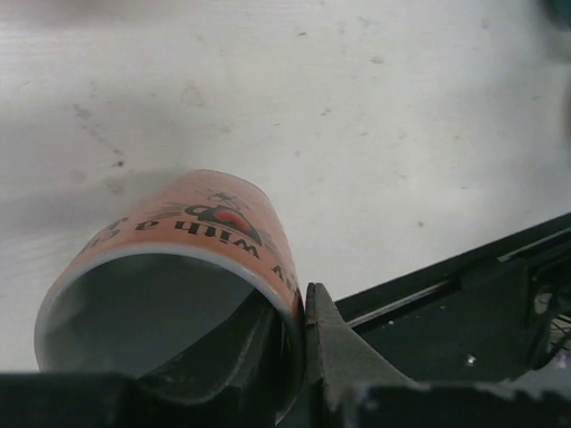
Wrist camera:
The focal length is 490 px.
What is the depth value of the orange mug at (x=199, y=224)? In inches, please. 5.0
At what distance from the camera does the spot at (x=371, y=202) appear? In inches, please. 13.0
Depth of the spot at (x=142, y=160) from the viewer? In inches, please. 9.7
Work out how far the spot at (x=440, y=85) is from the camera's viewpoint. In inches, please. 13.3
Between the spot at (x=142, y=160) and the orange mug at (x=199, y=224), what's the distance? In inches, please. 5.2
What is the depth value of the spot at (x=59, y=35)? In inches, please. 8.5
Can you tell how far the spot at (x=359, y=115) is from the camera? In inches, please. 12.1
